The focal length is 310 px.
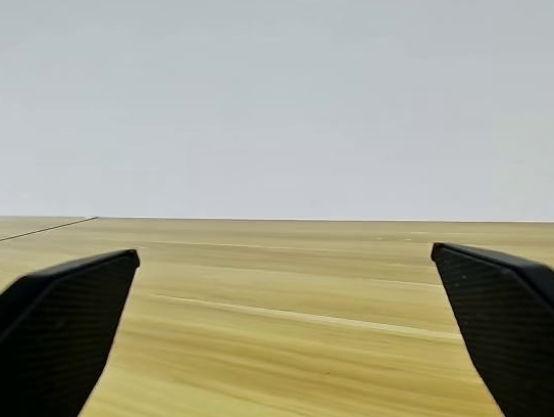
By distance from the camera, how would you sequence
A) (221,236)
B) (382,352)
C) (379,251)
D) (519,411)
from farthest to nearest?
(221,236) > (379,251) > (382,352) > (519,411)

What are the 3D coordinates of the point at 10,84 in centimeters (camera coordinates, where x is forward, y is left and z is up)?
(82.6, 66.9, 31.2)

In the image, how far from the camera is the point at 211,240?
621 mm

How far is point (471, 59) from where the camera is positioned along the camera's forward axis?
1.647 ft

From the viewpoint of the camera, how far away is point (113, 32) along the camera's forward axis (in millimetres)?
706

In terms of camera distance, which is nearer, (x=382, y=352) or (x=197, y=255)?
(x=382, y=352)

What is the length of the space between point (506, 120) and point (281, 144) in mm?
406

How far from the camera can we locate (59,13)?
734 millimetres

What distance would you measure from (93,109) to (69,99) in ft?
0.217

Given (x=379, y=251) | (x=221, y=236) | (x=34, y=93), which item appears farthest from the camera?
(x=34, y=93)

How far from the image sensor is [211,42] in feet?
2.086

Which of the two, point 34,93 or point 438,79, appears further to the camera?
point 34,93

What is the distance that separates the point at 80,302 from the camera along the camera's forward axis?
70 mm

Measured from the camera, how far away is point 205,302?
14.77 inches

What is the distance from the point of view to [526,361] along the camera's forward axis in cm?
5.6

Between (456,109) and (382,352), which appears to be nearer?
(382,352)

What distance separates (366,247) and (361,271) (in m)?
0.093

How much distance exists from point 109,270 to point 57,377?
26 mm

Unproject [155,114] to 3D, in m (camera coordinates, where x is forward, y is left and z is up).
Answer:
(0.734, 0.275, 0.212)

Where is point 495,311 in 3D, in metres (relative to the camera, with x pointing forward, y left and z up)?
(0.066, -0.049, -0.023)

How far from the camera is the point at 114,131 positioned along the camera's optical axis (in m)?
0.789

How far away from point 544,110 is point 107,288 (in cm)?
65.8

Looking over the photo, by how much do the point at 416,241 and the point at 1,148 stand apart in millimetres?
1080
